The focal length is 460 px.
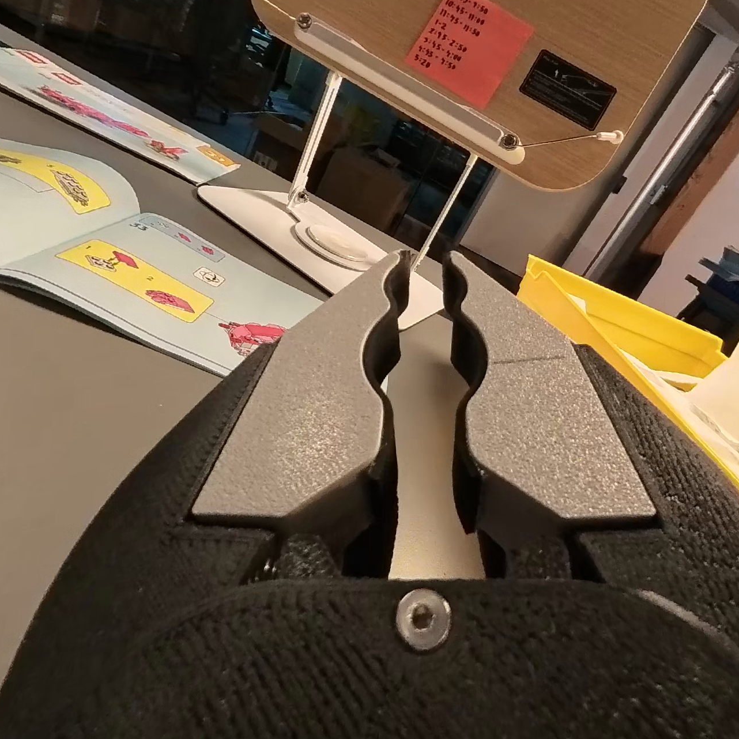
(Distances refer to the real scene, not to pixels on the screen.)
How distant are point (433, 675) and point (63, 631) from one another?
0.043 m

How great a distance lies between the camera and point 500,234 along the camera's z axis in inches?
153.93

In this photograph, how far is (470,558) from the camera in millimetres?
220

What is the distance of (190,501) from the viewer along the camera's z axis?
7.4 centimetres

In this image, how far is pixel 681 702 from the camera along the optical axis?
0.152 feet

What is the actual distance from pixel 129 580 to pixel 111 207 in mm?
300

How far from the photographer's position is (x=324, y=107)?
40.4 cm

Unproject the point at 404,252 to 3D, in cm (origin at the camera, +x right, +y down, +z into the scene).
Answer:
(1.1, -3.5, 12.9)

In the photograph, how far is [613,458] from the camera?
71 mm

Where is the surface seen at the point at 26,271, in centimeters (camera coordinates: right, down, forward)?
(-15.4, -4.9, 23.1)

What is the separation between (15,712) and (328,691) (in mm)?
32

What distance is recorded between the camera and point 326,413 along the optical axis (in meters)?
0.084

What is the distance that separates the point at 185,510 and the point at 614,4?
1.480 ft

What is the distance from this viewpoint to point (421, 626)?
0.194 feet

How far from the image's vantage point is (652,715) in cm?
4.6

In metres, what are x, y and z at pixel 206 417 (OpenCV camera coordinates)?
(-0.027, 0.007, 0.086)

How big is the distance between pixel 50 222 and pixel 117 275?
1.78 inches
